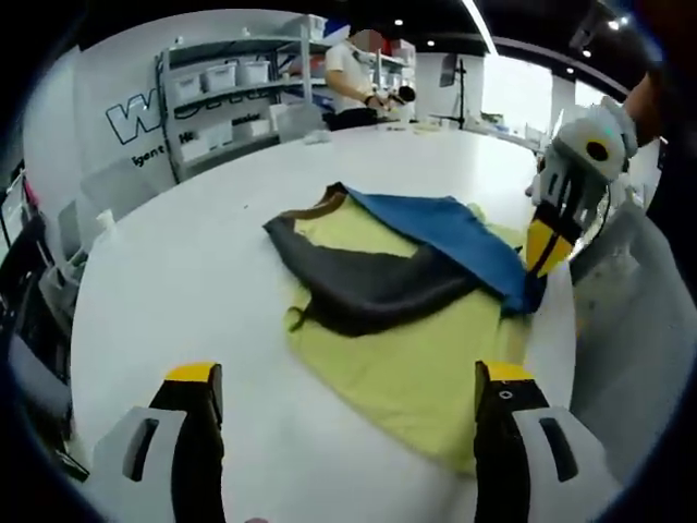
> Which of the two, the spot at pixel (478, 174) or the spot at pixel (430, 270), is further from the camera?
the spot at pixel (478, 174)
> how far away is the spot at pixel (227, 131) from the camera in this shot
about 71.0 inches
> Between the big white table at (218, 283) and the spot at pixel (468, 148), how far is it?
about 44.1 inches
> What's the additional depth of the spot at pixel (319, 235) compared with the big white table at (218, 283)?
about 2.6 inches
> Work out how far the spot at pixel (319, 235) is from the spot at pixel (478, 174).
about 21.0 inches
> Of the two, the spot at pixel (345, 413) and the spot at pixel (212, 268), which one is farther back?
the spot at pixel (212, 268)
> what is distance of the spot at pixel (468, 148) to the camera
about 35.7 inches
